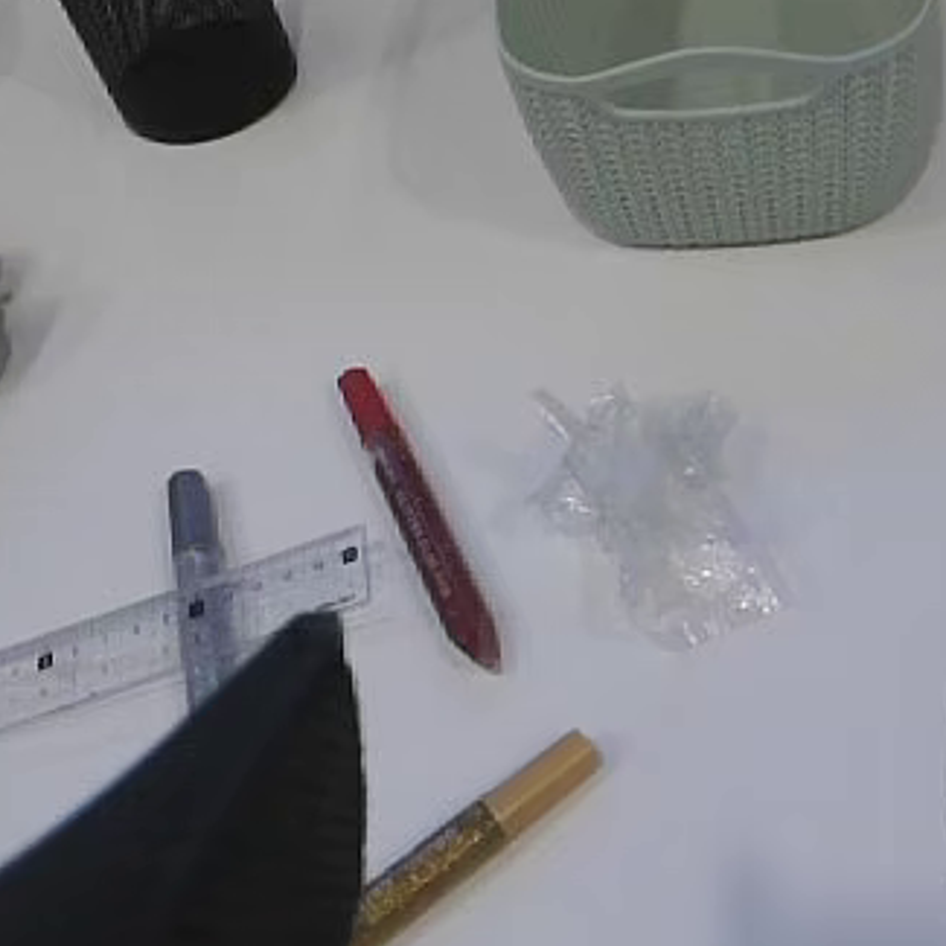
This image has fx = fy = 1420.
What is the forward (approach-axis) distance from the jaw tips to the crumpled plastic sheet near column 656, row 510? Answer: It's 29.2 centimeters.
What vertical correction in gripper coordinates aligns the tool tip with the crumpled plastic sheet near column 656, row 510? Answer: The gripper should go 16.2 centimeters down.
